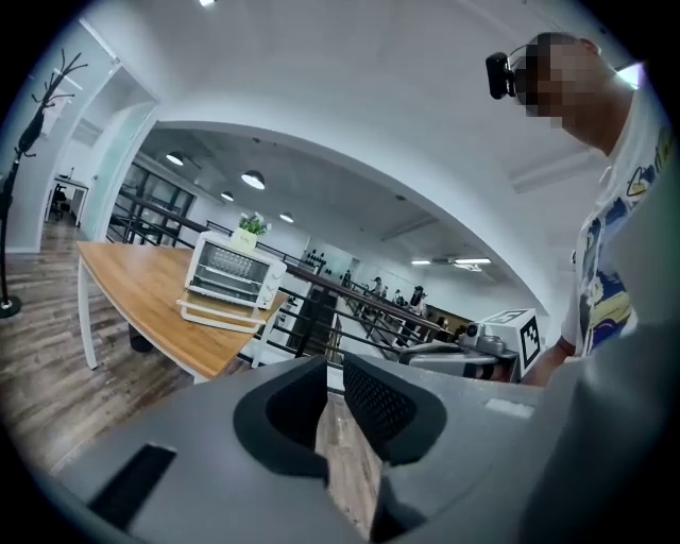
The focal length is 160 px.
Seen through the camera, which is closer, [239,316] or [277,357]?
[239,316]

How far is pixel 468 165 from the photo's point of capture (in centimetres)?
145.8

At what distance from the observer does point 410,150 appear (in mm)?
1444

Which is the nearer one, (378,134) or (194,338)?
(194,338)

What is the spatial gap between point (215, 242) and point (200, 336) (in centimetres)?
39.7

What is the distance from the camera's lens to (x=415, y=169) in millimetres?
1470

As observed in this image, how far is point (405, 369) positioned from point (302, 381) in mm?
57

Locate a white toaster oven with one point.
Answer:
[233,270]

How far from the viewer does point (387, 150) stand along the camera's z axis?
4.690 ft

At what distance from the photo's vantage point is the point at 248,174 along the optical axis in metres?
2.790

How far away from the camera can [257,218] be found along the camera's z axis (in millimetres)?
728

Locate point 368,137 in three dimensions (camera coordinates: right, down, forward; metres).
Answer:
(0.316, -1.434, 1.399)

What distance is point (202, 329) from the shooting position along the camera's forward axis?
432 mm

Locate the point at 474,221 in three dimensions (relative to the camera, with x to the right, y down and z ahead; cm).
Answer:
(164.7, -61.5, 155.8)

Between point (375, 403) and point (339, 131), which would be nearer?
point (375, 403)

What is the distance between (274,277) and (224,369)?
0.486 m

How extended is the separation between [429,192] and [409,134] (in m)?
0.743

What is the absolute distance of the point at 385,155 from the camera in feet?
4.705
